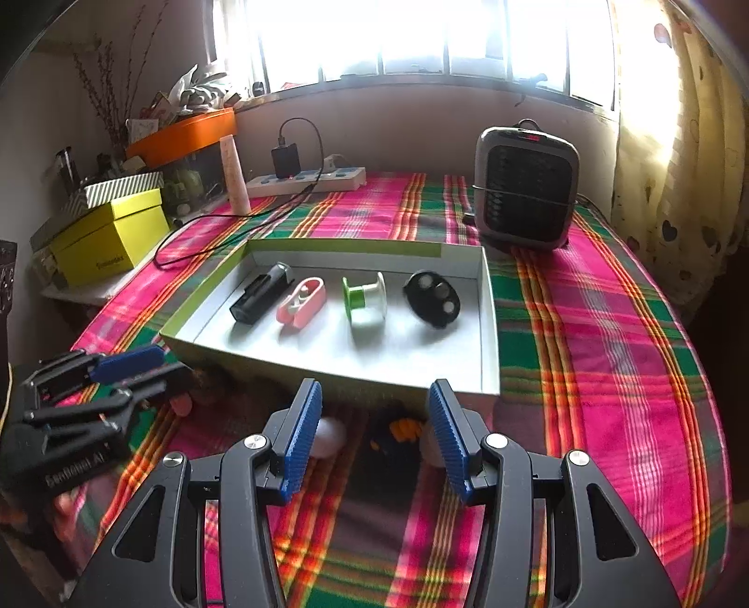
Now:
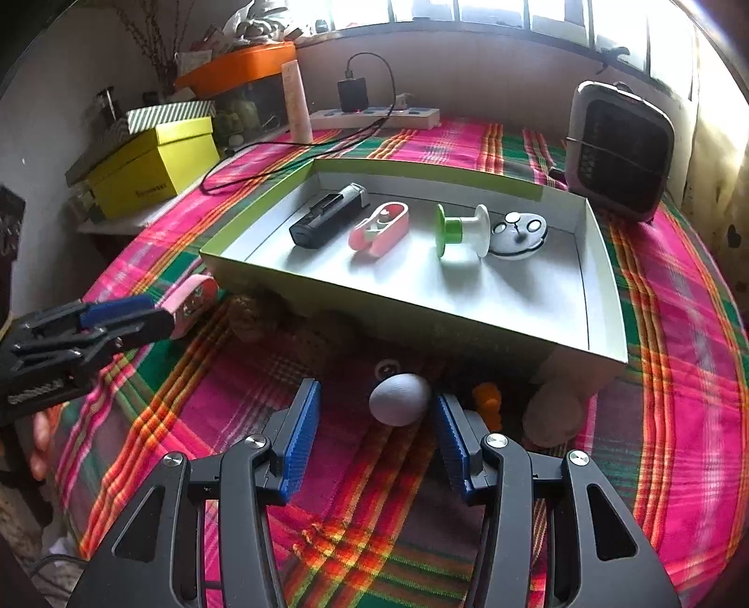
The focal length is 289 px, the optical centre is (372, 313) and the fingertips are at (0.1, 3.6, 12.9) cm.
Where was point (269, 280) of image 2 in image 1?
[214, 358]
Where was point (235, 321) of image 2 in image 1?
[193, 389]
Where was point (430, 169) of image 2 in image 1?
[344, 241]
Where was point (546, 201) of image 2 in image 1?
[445, 257]
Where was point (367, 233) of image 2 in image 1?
[291, 308]
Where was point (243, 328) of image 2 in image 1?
[200, 395]
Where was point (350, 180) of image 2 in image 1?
[277, 259]
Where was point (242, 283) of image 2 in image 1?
[194, 359]
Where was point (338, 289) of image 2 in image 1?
[268, 364]
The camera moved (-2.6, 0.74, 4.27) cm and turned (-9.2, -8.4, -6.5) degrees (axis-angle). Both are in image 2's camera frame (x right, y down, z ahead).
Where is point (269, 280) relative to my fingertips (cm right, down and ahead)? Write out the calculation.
Match in image 1: (214, 358)
Lens distortion: too large to triangulate
Estimated depth ≈ 14.5 cm
Right of the camera ≈ -5.4 cm
Down from the camera ≈ -1.7 cm
From the fingertips = (right, down, depth) − fingertips = (-5.4, -1.7, 14.5) − (0.1, 3.6, 12.9) = (-5.5, -5.3, 1.6) cm
Between the fingers? no
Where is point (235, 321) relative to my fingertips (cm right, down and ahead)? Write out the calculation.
Match in image 1: (193, 389)
Lens distortion: too large to triangulate
Estimated depth ≈ 13.9 cm
Right of the camera ≈ -7.2 cm
Down from the camera ≈ 0.4 cm
From the fingertips = (right, down, depth) − fingertips = (-7.2, 0.4, 13.9) − (0.1, 3.6, 12.9) = (-7.3, -3.2, 1.0) cm
Between the fingers? no
